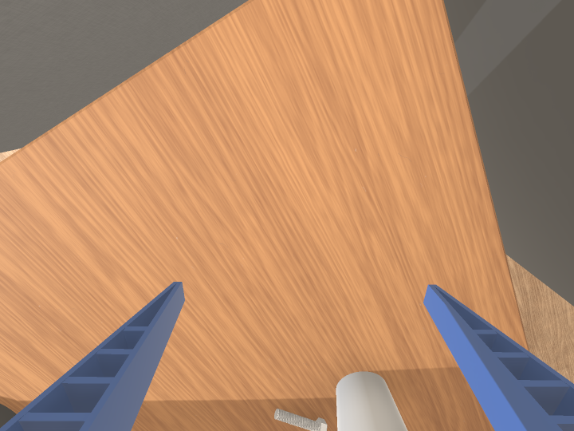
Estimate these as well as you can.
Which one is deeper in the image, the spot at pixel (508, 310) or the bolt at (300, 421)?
Looks like the bolt at (300, 421).
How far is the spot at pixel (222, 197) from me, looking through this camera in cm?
Around 21.1cm.
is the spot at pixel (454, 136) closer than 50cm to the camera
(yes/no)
yes
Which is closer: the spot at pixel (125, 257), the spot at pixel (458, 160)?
It looks like the spot at pixel (458, 160) is nearer.
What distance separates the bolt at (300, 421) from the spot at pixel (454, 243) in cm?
That's roughly 23.9cm.
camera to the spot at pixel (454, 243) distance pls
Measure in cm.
The depth is 22.5cm.
